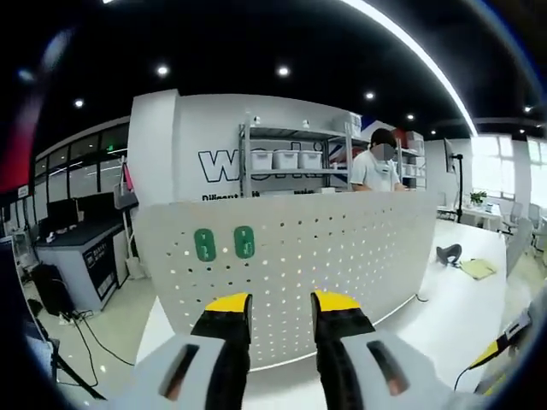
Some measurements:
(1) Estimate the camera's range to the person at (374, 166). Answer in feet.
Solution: Depth: 4.6 feet.
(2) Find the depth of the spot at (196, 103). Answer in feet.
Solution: About 7.2 feet.
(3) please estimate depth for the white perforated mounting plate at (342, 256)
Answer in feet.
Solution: 0.9 feet or so.
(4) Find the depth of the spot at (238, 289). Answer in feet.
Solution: Roughly 0.8 feet from the viewpoint.
